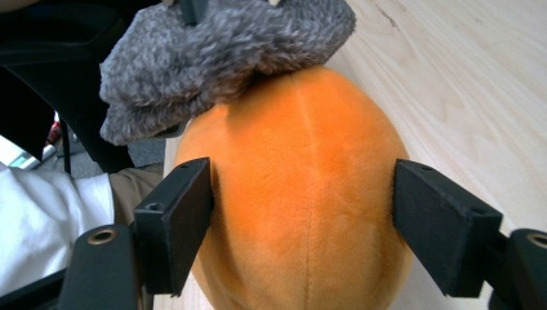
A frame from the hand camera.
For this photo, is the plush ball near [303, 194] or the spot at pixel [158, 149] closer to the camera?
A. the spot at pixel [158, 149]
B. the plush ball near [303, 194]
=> B
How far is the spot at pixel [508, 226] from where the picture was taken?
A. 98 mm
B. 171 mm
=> B
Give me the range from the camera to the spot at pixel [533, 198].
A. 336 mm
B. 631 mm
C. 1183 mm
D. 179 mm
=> D
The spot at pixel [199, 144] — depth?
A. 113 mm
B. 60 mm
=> A
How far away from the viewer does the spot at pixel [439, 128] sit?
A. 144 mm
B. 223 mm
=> B
